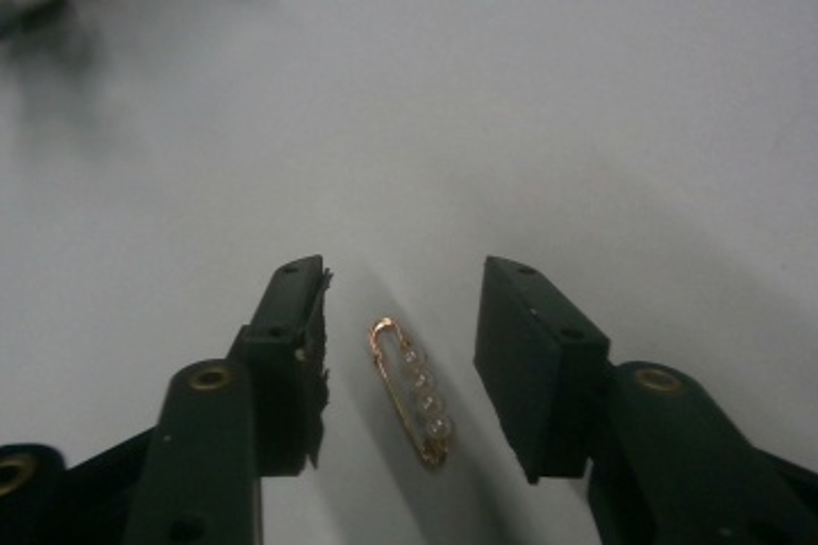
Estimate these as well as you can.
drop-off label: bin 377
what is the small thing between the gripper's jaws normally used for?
it's a safety pin, normally used to fasten bits of fabric together or as decoration on clothes.
How much is the width of the beaded pin at pixel (412,393)? I need it in mm.
About 12 mm.
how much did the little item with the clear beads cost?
i can't tell its price from a photo.
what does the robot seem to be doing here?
getting ready to pick up a pin
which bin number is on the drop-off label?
bin 377
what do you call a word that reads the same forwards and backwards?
a palindrome
